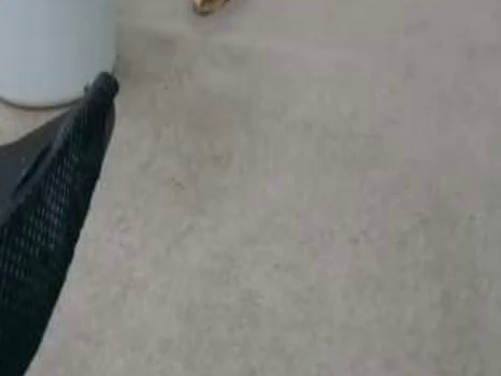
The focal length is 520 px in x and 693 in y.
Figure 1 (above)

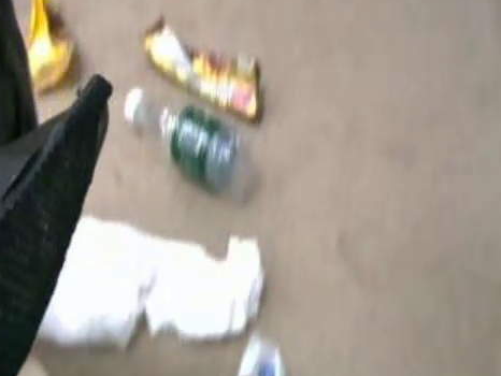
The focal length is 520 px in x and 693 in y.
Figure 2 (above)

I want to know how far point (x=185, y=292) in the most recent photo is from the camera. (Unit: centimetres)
Approximately 53.6cm.
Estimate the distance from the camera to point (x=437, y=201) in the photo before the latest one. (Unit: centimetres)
That's 68.8cm.
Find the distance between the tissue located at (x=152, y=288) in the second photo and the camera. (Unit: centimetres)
About 53.9cm.
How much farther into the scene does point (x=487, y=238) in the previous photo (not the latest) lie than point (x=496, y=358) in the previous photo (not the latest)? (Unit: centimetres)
11.6cm farther.
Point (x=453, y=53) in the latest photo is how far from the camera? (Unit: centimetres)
Estimated at 80.2cm.
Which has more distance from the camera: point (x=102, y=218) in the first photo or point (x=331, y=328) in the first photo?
That's point (x=102, y=218) in the first photo.
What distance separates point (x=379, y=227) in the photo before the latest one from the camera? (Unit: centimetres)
Somewhere near 65.5cm.
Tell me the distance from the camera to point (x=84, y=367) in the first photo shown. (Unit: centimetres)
The depth is 52.2cm.
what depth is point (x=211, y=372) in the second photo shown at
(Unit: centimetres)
49.6cm or so.
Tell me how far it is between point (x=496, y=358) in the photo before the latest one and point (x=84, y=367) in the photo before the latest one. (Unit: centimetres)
About 40.1cm, straight-line.
